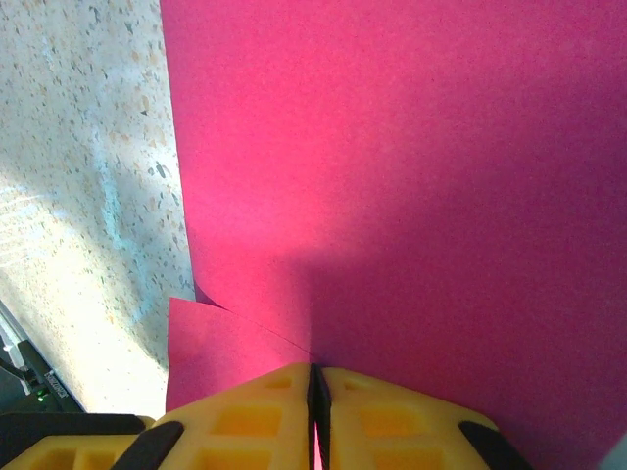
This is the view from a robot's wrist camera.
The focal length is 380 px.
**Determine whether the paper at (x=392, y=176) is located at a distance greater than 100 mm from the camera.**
no

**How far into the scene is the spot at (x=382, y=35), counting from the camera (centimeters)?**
Its depth is about 5.5 cm.

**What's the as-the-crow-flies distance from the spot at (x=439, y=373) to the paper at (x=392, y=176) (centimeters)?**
Looks like 3.6 cm.

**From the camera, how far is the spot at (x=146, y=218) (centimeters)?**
Approximately 12.6 cm.

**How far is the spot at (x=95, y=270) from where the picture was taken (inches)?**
I'd say 7.1 in.

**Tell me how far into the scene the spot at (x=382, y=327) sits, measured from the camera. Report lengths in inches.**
Roughly 2.9 in from the viewpoint.

